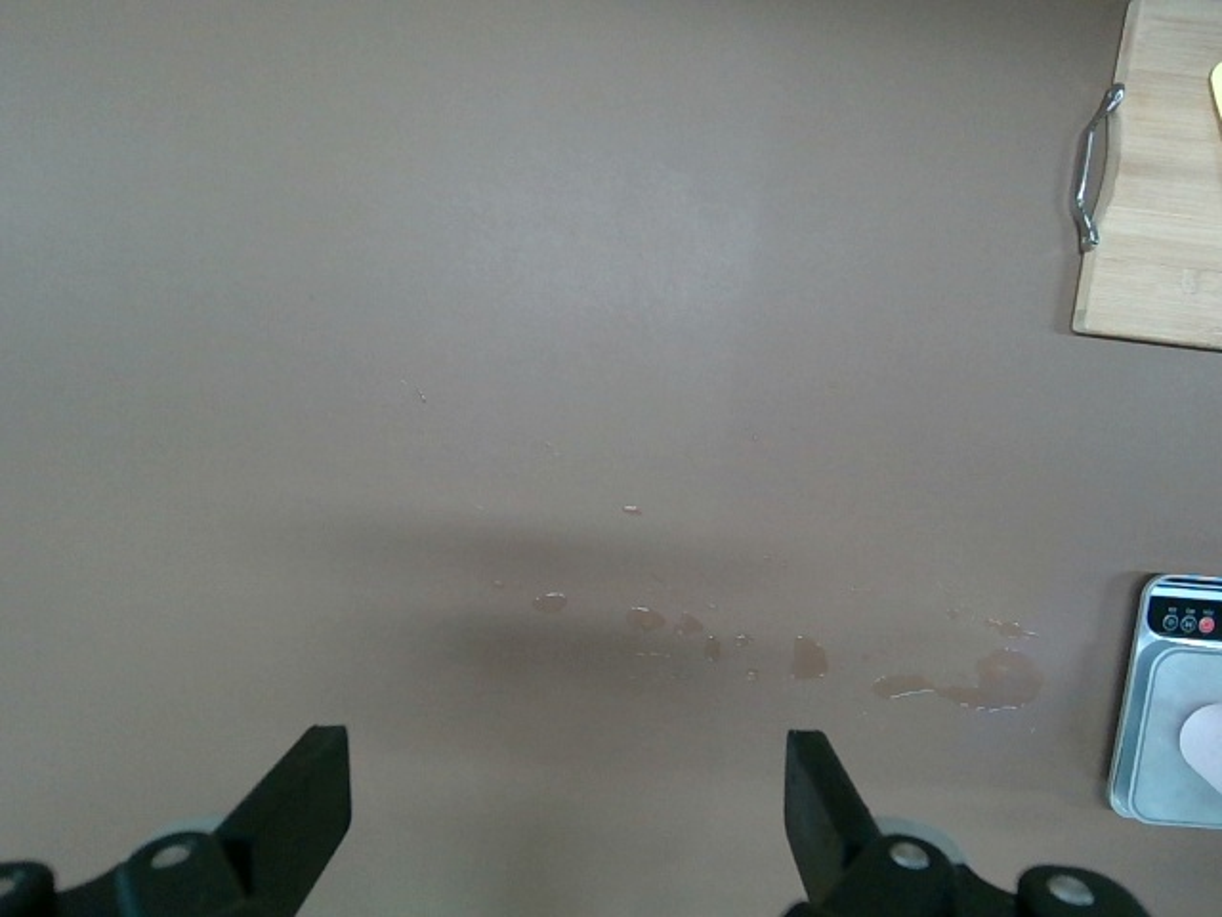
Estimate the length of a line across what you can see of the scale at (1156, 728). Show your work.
True size ≈ 19.7 cm
Opposite edges: (1164, 575), (1164, 826)
Size in the image = 826 - 575 = 251 px
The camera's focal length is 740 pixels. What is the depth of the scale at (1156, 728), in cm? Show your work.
Depth = focal length * true size / size in the image = 740 * 19.7 / 251 = 58.1 cm
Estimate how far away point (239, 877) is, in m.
0.110
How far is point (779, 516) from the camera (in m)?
0.573
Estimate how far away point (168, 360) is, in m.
0.545
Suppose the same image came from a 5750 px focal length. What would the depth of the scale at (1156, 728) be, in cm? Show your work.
Depth = focal length * true size / size in the image = 5750 * 19.7 / 251 = 451.3 cm
